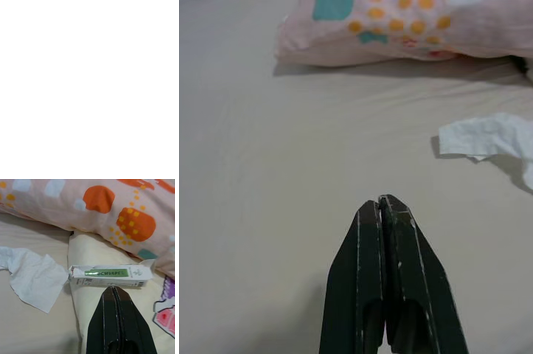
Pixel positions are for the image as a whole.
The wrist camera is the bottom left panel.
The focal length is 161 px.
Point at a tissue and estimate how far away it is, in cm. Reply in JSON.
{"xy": [30, 275], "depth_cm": 29.6}
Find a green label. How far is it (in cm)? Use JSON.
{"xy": [109, 275], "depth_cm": 27.3}
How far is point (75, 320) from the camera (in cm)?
27.3
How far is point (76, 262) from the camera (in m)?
0.318
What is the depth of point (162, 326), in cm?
27.5
